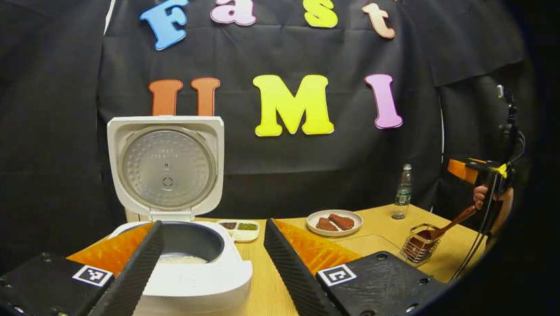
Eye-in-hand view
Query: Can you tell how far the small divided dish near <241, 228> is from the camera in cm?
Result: Roughly 68.1 centimeters.
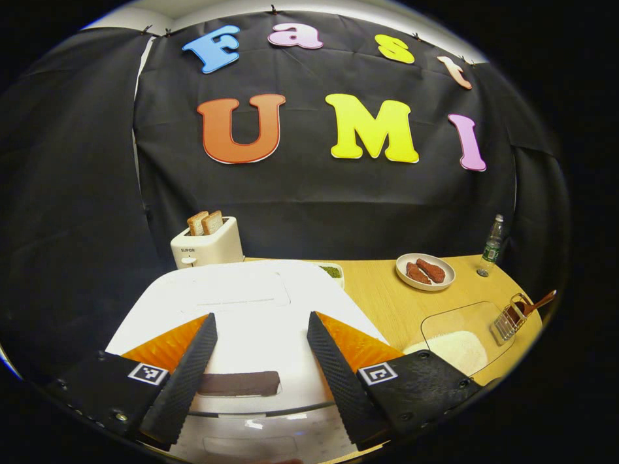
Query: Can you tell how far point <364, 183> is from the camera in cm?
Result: Roughly 71.3 centimeters.
